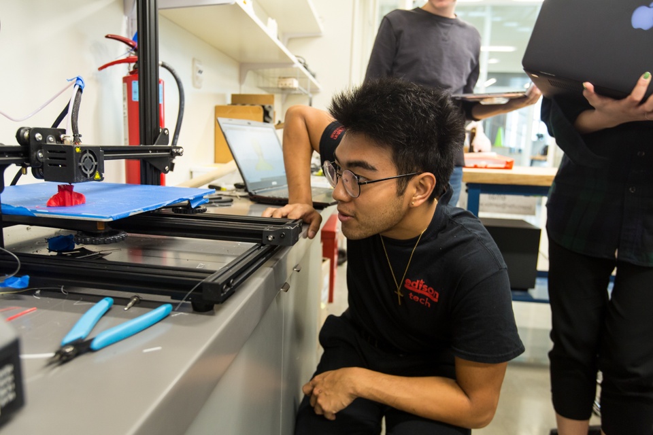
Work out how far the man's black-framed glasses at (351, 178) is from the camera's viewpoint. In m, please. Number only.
0.930
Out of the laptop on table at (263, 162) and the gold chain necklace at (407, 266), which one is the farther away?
laptop on table
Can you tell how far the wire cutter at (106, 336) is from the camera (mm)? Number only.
527
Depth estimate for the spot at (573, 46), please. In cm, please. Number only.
100.8
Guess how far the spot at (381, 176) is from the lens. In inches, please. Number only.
36.2
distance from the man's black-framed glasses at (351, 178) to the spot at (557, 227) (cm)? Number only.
60.1
